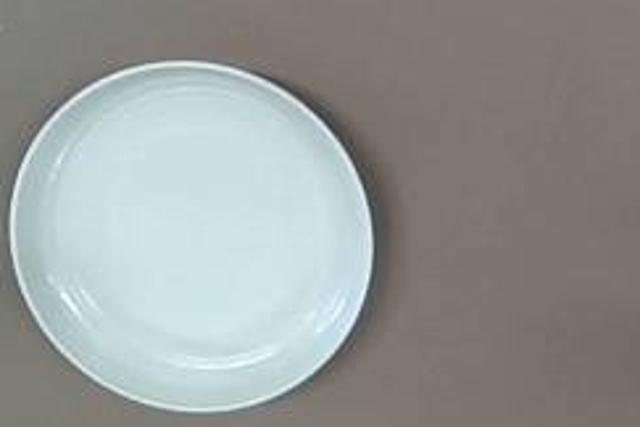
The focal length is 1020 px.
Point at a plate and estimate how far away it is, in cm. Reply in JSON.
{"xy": [190, 233], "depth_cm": 57.7}
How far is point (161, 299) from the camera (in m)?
0.584
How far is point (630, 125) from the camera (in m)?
0.563
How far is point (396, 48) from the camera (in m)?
0.557
